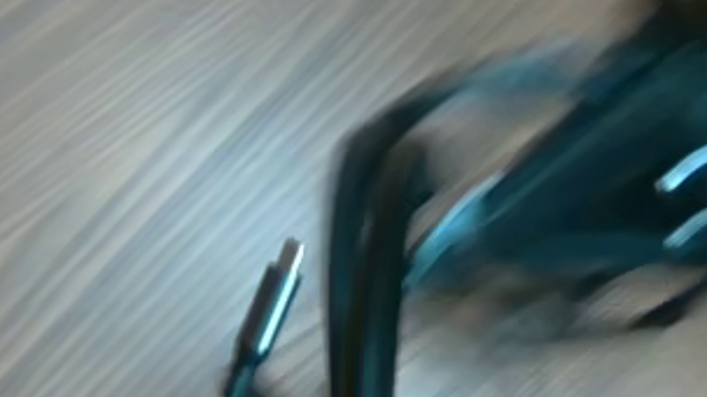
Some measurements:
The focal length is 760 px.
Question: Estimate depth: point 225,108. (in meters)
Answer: about 0.396 meters

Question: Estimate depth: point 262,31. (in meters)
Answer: about 0.408 meters

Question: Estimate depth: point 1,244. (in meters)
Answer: about 0.368 meters

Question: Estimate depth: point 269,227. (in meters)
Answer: about 0.383 meters

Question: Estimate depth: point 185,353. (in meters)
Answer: about 0.364 meters

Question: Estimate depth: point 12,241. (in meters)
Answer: about 0.369 meters

